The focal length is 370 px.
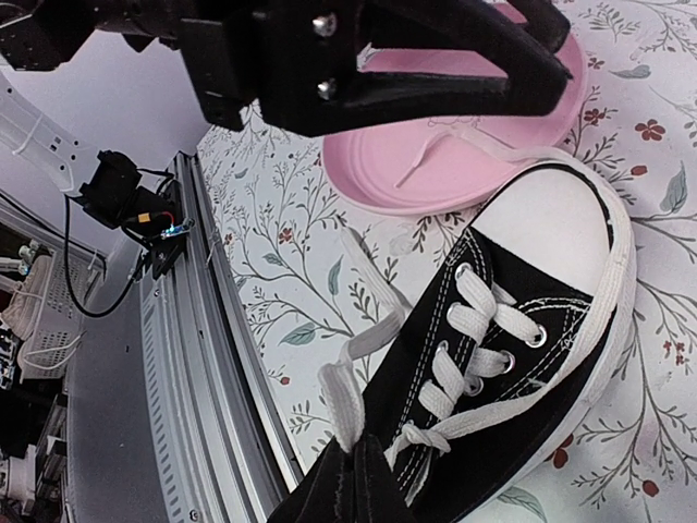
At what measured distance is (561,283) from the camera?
0.122m

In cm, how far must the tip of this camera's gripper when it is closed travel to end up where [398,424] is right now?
5.3

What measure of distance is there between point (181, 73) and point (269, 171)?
0.383 metres

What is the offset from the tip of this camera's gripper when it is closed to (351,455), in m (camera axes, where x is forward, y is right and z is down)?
(-0.012, -0.001, -0.005)

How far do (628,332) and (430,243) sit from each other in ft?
0.394

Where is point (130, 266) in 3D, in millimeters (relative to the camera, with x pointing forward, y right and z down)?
(552, -371, 11)

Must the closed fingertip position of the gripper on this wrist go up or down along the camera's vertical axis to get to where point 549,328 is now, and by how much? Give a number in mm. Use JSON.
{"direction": "up", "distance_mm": 27}

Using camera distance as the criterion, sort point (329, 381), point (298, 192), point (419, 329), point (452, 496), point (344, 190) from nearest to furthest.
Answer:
point (329, 381) → point (452, 496) → point (419, 329) → point (344, 190) → point (298, 192)

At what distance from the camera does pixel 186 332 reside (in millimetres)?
340

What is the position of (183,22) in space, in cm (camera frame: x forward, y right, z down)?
(7.6, -4.3, -6.1)

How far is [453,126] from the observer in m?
0.231

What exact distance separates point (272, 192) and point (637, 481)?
0.347 metres

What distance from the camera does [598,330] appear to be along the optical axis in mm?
108

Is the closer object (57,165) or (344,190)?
(344,190)

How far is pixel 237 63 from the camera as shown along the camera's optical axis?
0.087 meters

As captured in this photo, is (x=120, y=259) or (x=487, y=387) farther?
(x=120, y=259)

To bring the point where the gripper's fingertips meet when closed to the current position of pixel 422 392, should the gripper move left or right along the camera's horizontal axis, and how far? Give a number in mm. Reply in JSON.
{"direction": "right", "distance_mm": 25}

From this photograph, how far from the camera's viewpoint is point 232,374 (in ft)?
0.898

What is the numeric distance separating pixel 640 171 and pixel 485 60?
14.5 centimetres

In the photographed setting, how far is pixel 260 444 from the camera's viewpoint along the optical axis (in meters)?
0.228

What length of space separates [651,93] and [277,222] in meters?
0.299

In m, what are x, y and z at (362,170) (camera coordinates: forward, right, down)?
(0.260, 0.009, -0.063)

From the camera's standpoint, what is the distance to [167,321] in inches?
14.68

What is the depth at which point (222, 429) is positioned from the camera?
9.99 inches

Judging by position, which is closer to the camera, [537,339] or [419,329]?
[537,339]

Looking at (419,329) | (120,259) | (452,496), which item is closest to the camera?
(452,496)

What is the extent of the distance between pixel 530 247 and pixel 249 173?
333mm
